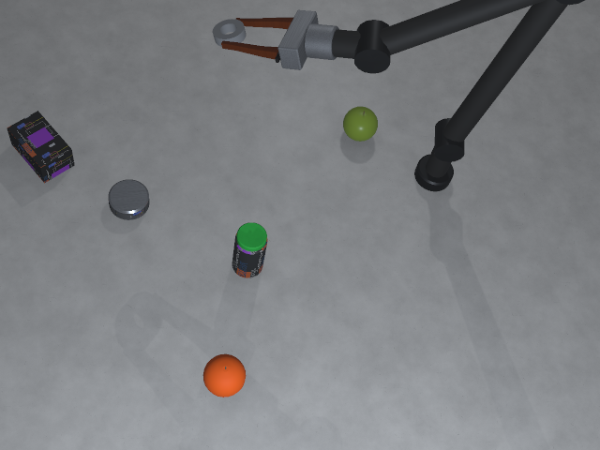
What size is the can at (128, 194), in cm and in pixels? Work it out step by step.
True size ≈ 8.9 cm
Opposite edges: (128, 179), (128, 219)
Size in pixels = 219 - 179 = 40 px
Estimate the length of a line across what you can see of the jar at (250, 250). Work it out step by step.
True size ≈ 6.1 cm
Opposite edges: (234, 247), (264, 253)
Size in pixels = √((264 - 234)² + (253 - 247)²) = 31 px
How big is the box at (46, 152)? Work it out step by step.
True size ≈ 14.2 cm
Opposite edges: (19, 120), (63, 172)
Size in pixels = √((63 - 19)² + (172 - 120)²) = 68 px
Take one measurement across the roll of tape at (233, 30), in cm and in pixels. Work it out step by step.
True size ≈ 6.0 cm
Opposite edges: (213, 35), (244, 28)
Size in pixels = √((244 - 213)² + (35 - 28)²) = 32 px
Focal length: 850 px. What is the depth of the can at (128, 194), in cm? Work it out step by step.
Depth = focal length · true size / size in pixels = 850 · 8.9 / 40 = 189.1 cm
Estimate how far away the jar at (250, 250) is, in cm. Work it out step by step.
Depth = focal length · true size / size in pixels = 850 · 6.1 / 31 = 167.3 cm
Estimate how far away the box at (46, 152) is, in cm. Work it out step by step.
Depth = focal length · true size / size in pixels = 850 · 14.2 / 68 = 177.5 cm
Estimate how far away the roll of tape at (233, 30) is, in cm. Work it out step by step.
Depth = focal length · true size / size in pixels = 850 · 6.0 / 32 = 159.4 cm
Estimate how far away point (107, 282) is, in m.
1.735
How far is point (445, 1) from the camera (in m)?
2.247
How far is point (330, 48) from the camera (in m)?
1.529
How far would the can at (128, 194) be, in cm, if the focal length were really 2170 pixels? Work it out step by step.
Depth = focal length · true size / size in pixels = 2170 · 8.9 / 40 = 482.8 cm
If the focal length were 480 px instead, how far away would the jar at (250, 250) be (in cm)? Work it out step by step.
Depth = focal length · true size / size in pixels = 480 · 6.1 / 31 = 94.5 cm
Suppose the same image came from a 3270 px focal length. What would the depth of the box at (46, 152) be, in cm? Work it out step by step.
Depth = focal length · true size / size in pixels = 3270 · 14.2 / 68 = 682.9 cm
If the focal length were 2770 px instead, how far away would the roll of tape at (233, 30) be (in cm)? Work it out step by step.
Depth = focal length · true size / size in pixels = 2770 · 6.0 / 32 = 519.4 cm
